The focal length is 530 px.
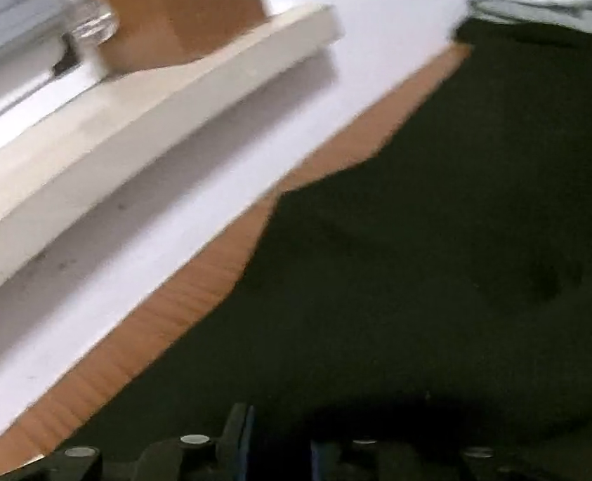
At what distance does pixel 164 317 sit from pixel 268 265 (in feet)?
0.241

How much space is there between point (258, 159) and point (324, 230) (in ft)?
0.371

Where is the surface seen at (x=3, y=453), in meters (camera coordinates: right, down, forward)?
(-0.165, 0.116, 0.248)

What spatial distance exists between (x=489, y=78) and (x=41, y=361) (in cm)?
40.2

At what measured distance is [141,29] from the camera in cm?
31.6

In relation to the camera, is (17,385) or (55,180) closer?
(55,180)

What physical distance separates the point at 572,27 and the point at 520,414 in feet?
1.596

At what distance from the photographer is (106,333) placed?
308 mm

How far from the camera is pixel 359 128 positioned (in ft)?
1.423

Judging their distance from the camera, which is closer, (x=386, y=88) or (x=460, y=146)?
(x=460, y=146)

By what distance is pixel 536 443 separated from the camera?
153mm

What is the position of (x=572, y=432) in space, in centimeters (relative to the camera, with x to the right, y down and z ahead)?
(9.5, 6.3, 15.3)

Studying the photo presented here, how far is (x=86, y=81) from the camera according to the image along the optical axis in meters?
0.365

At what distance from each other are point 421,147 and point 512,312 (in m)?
0.168

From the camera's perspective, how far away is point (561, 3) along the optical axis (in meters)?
0.499

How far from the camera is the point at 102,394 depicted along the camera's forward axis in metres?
0.265

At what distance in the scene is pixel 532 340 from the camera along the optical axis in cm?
18.7

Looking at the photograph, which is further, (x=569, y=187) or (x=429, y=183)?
(x=429, y=183)

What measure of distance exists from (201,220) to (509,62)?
0.315 metres

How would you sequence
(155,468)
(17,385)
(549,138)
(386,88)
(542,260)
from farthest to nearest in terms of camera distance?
1. (386,88)
2. (549,138)
3. (17,385)
4. (542,260)
5. (155,468)

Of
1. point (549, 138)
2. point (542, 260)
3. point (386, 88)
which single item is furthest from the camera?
point (386, 88)

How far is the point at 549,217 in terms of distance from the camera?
25.3 centimetres

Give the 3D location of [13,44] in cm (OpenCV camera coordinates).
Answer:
(-18.6, -13.5, 30.1)
